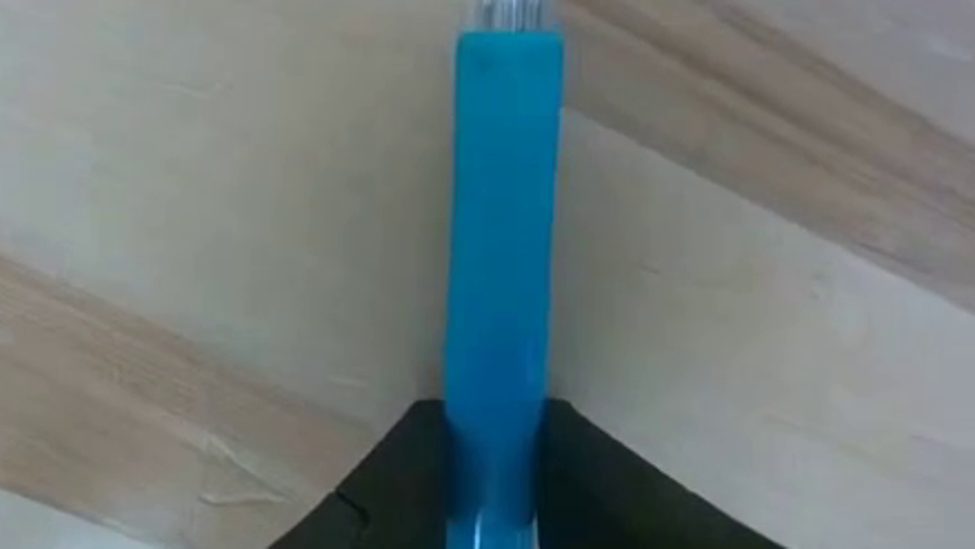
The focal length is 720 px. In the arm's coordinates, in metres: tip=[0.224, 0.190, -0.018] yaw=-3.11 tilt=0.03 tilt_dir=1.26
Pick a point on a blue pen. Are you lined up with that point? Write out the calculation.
Blue pen: pixel (503, 256)
Where the gripper would land: (482, 430)
Offset right in the picture ≈ 0.000 m
Offset up in the picture ≈ 0.031 m
Picture right, in the arm's axes = (cos(yaw), sin(yaw)) = (cos(-3.11), sin(-3.11)) = (-1.000, -0.032)
Picture up, in the arm's axes = (-sin(yaw), cos(yaw)) = (0.032, -1.000)
Move = offset right × picture right + offset up × picture up = 0.000 × (-1.000, -0.032) + 0.031 × (0.032, -1.000) = (0.001, -0.031) m
New position = tip + move = (0.224, 0.190) + (0.001, -0.031) = (0.225, 0.159) m
Length of the move = √(0.001² + (-0.031)²) = 0.031 m
Lined up (within 0.02 m)? 0.031 ≥ 0.02, so no
